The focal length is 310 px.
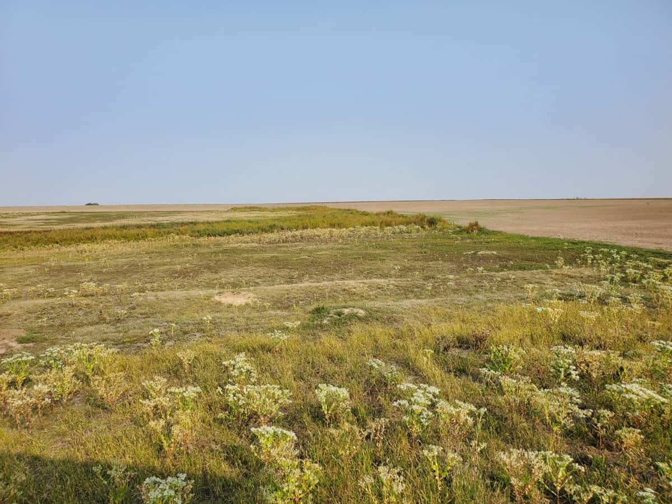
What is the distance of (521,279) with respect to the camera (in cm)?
1345

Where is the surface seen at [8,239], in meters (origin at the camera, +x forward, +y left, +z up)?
(31.44, 33.60, 1.29)

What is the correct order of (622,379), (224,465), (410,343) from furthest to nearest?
(410,343), (622,379), (224,465)

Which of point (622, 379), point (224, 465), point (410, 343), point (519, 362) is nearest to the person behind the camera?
point (224, 465)

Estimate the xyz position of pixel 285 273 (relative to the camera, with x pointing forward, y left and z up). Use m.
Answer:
(16.12, 2.64, -1.11)

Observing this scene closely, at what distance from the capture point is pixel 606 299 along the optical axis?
9750 millimetres

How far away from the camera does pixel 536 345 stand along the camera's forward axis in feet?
21.9

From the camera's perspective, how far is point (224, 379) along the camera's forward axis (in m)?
5.59

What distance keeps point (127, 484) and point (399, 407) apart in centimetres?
351

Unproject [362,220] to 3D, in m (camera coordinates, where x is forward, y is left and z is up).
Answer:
(44.19, -3.76, 4.57)

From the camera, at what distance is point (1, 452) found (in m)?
3.77

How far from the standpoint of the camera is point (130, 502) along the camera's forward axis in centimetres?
311

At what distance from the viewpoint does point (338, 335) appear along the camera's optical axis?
775cm

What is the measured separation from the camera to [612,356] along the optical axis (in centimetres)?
520

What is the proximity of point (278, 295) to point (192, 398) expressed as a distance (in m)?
6.97

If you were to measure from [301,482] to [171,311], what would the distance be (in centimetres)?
881

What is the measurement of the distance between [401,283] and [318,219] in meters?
33.0

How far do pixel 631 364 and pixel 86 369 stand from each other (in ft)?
32.0

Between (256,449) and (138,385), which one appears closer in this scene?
(256,449)

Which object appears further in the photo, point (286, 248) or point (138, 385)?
point (286, 248)

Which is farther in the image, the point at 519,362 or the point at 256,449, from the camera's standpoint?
the point at 519,362

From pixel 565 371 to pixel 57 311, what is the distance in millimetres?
14234

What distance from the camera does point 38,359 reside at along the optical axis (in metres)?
6.77
